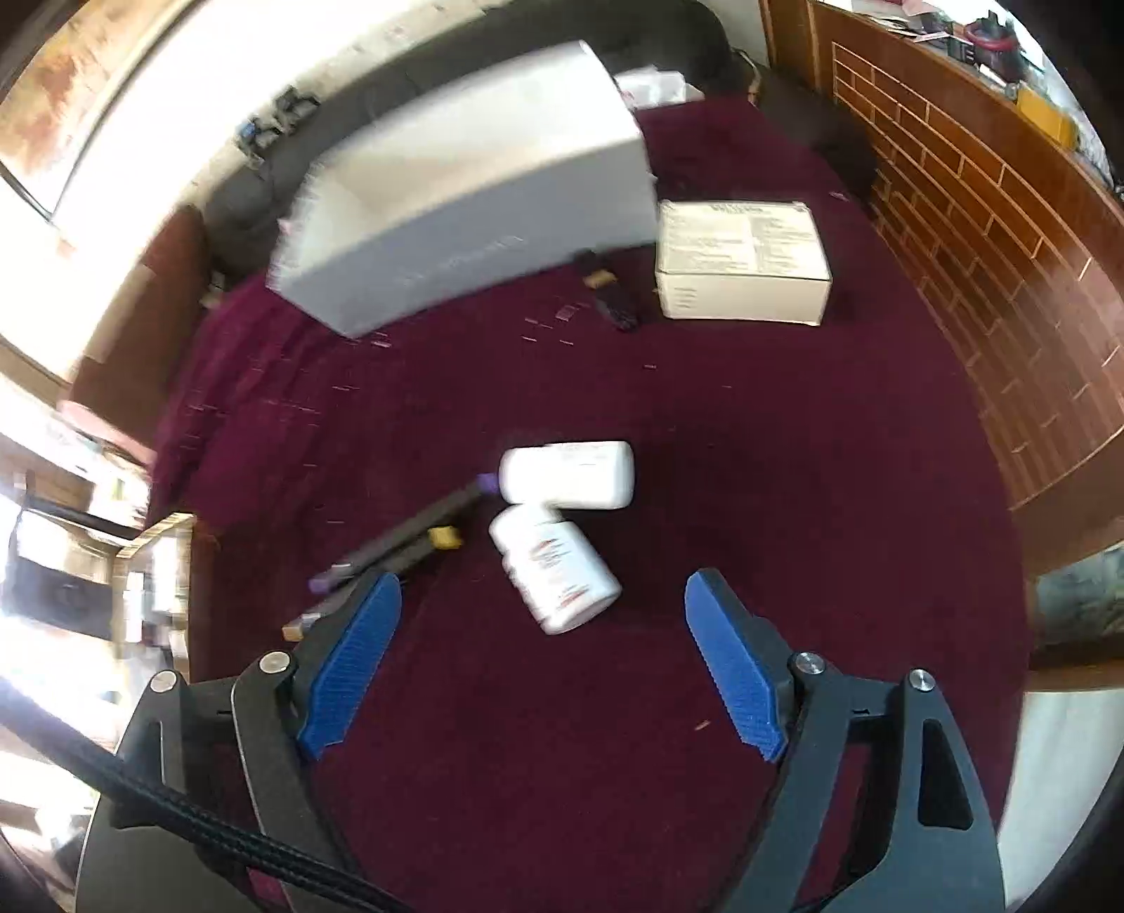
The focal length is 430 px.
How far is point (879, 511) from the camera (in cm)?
16.7
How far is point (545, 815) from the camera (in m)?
0.167
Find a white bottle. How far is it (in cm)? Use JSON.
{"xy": [563, 581], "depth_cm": 18.2}
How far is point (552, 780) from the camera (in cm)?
17.5
